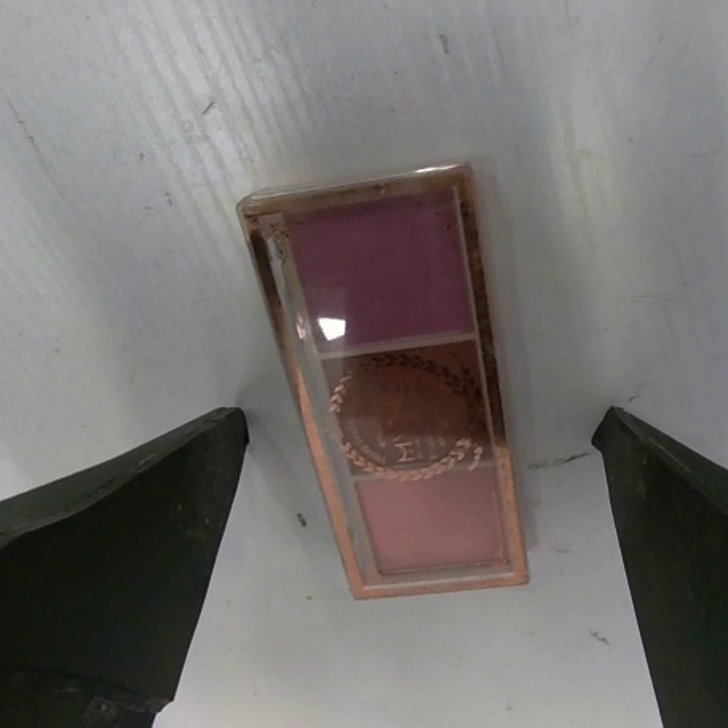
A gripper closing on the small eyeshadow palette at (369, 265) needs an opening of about 0.046 m.
